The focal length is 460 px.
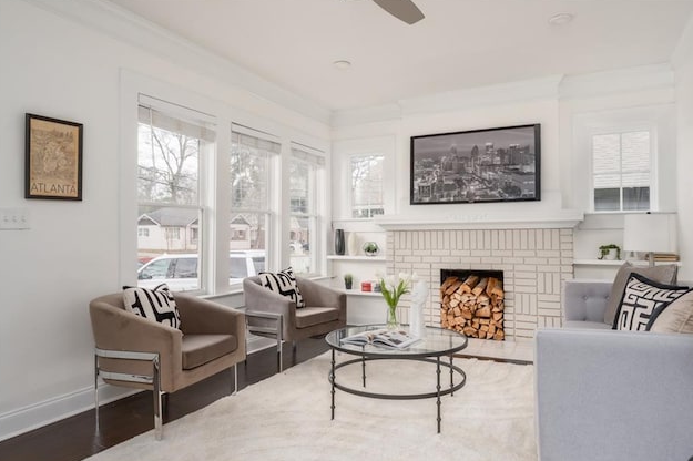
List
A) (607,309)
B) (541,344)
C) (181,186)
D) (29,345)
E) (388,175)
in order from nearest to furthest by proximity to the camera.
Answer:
(541,344), (29,345), (607,309), (181,186), (388,175)

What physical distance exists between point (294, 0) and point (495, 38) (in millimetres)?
1631

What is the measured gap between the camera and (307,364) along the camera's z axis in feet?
12.6

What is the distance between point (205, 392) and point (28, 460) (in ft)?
3.57

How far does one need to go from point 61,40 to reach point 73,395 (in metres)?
2.20

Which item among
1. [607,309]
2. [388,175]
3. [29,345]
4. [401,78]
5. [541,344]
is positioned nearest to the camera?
[541,344]

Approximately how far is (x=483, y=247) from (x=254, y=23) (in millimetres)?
3118

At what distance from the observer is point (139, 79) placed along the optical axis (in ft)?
11.0

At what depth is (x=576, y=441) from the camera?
68.1 inches

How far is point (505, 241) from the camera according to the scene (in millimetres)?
4795

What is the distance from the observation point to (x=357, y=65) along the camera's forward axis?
4.25 meters

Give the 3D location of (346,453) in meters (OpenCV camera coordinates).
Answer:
(0.00, 1.08, 2.23)

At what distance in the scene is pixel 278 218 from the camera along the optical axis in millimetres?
4950

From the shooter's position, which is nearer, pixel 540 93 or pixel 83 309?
pixel 83 309

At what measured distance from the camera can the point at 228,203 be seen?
13.9 ft

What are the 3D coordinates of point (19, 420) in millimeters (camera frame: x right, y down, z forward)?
(-1813, 1054, 2558)

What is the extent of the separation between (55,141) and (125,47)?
92cm

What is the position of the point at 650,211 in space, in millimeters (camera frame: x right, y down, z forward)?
(2906, -186, 4402)

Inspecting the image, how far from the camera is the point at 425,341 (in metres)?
2.84

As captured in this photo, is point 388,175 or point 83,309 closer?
point 83,309

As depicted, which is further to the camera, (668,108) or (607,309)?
(668,108)

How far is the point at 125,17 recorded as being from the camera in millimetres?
3198

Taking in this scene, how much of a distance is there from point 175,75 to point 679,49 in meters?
4.15
